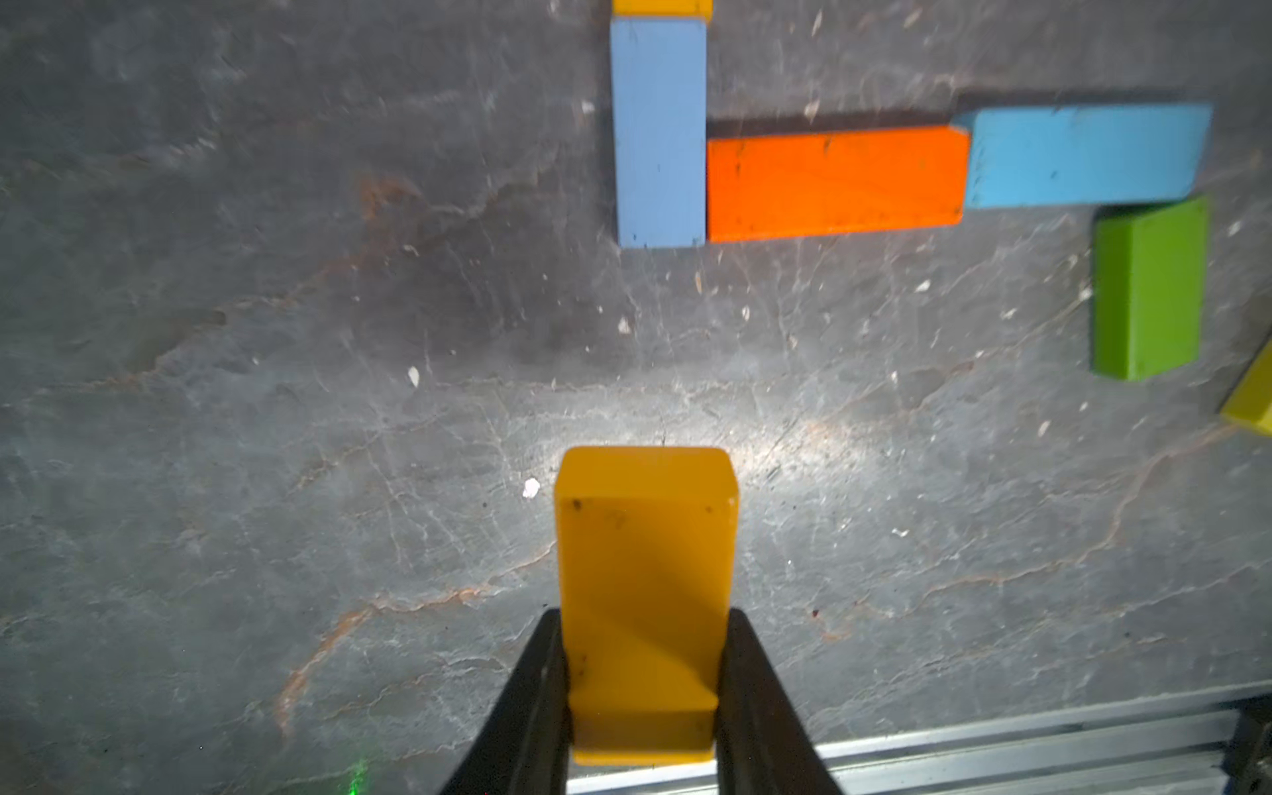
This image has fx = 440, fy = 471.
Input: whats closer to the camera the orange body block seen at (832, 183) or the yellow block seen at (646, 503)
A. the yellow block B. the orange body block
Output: A.
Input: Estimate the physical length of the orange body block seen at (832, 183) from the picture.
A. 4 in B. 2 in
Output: A.
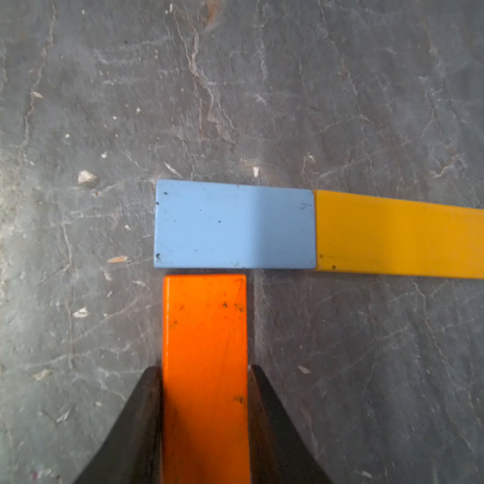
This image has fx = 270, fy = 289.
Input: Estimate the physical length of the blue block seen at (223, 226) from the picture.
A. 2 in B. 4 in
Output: A.
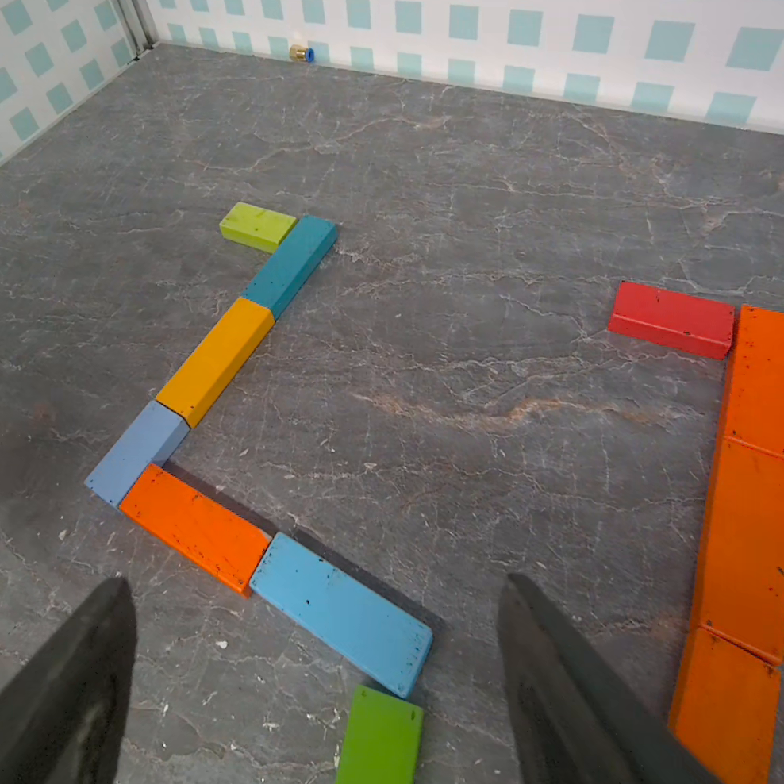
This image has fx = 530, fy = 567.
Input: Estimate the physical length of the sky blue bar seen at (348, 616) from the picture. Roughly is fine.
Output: 3 in
